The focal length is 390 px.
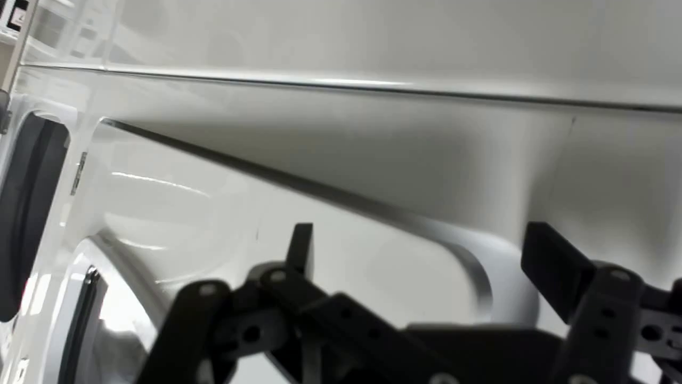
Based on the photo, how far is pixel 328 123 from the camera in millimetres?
269

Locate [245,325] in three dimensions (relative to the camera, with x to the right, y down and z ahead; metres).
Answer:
(-0.028, 0.038, 0.113)

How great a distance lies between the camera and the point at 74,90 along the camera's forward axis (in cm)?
66.3

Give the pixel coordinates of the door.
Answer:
[384, 262]

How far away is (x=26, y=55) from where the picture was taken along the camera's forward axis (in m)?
0.983

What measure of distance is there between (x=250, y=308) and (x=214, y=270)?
21.0 centimetres

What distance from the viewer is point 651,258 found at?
15.0 centimetres

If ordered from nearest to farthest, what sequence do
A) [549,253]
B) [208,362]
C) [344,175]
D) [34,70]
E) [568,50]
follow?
[208,362] → [549,253] → [568,50] → [344,175] → [34,70]

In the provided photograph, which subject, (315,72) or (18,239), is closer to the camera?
(315,72)

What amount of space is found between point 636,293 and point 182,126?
0.392 m

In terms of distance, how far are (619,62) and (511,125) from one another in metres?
0.049

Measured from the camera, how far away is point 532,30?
0.193 metres

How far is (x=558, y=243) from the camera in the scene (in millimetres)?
139

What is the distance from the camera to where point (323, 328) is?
3.47 inches

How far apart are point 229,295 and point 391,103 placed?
16.6cm

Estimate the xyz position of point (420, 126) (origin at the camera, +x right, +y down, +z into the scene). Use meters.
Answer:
(0.044, -0.039, 0.223)

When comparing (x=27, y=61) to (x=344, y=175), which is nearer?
(x=344, y=175)

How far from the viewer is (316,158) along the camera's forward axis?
272 millimetres
